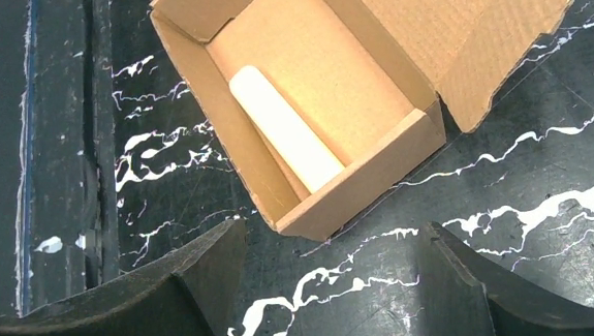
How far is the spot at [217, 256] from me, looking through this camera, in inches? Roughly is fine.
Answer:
5
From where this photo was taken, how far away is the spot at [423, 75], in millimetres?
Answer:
202
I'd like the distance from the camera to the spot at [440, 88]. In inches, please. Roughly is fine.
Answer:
7
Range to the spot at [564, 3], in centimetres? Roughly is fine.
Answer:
11
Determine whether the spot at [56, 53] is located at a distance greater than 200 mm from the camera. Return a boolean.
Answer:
True
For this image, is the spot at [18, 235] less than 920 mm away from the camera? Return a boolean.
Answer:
True
